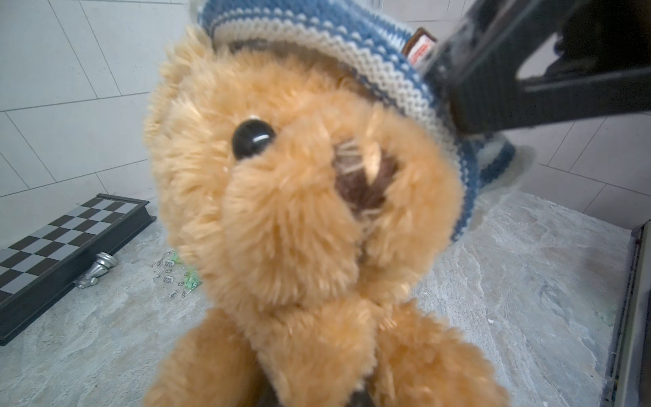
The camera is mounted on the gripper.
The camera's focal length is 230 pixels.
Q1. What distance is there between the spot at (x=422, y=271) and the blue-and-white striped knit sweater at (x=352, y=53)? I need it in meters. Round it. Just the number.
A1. 0.06

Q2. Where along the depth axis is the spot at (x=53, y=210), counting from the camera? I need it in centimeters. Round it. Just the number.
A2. 45

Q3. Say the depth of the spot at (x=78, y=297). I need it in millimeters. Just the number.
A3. 330

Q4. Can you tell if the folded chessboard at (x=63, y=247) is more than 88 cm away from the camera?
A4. no

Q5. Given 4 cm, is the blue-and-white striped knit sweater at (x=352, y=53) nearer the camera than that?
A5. no

